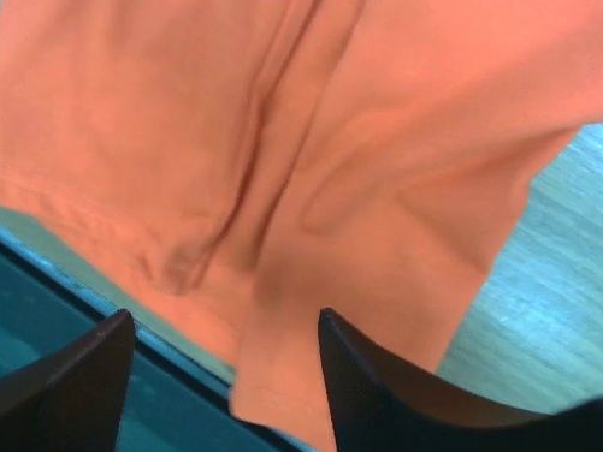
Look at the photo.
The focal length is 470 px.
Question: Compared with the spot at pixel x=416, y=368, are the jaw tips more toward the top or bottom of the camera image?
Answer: The jaw tips are closer to the top edge than the spot at pixel x=416, y=368.

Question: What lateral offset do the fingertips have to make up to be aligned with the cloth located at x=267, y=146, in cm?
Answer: Something like 1.6 centimetres to the right.

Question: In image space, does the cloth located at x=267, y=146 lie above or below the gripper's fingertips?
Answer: The cloth located at x=267, y=146 appears above the gripper's fingertips in the image.

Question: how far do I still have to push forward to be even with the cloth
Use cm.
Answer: 6.5 centimetres in the pointing direction.

